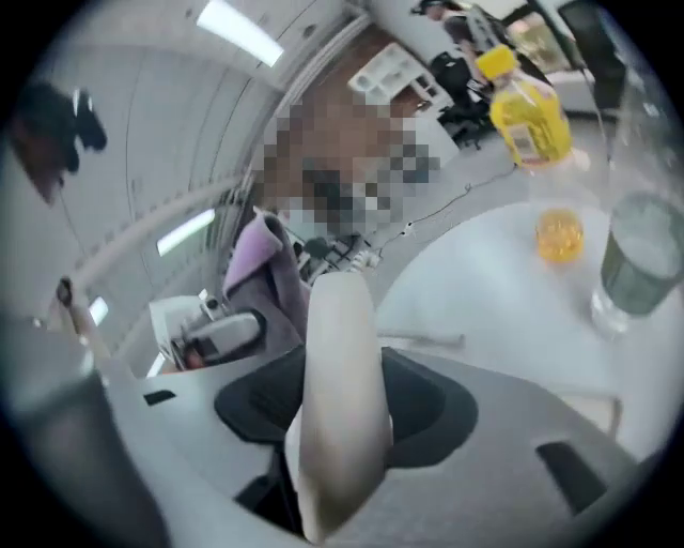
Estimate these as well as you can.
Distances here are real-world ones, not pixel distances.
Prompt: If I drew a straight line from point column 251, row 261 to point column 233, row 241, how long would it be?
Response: 5.15m

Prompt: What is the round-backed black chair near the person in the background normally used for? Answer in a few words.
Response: Sitting on

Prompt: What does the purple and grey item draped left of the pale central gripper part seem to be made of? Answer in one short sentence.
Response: It seems to be made of soft fabric.

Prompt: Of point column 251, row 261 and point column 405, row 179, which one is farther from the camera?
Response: point column 405, row 179

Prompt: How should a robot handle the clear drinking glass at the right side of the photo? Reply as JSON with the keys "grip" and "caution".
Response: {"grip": "hold it gently but securely around its sides", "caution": "keep it upright and avoid squeezing or knocking it, as it may break"}

